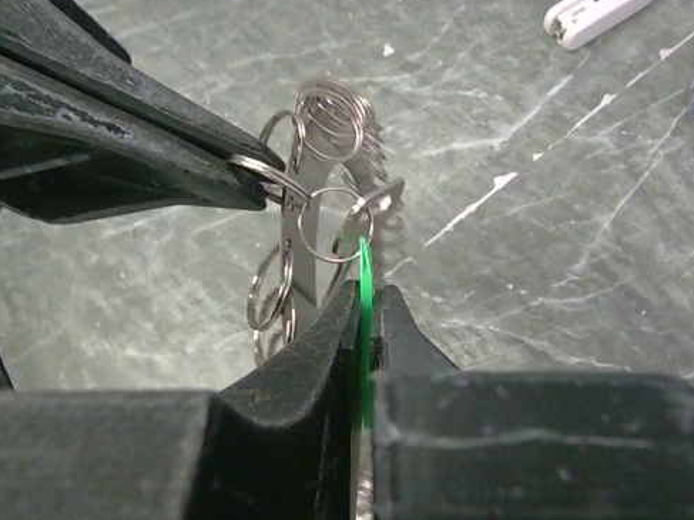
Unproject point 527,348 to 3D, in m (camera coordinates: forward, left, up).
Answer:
(0.404, -0.132, -0.065)

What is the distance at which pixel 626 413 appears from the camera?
0.033m

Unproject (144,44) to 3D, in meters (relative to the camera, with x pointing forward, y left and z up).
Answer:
(0.596, 0.213, 0.228)

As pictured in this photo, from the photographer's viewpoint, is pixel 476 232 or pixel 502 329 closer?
pixel 502 329

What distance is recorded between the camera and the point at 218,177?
129 millimetres

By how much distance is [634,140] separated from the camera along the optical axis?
442 millimetres

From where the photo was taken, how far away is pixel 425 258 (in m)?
0.446

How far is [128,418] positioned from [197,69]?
587 millimetres

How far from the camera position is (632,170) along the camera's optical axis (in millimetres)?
434

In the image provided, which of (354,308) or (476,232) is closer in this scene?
(354,308)

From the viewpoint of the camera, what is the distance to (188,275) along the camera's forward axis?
1.594ft

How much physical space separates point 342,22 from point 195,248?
267mm

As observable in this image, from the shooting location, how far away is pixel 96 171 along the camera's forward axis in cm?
14.8

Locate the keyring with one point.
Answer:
[321, 208]

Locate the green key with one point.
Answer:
(362, 279)

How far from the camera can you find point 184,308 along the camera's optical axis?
1.560 ft

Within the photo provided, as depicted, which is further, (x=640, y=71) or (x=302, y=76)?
(x=302, y=76)

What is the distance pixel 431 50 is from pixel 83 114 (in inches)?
17.77
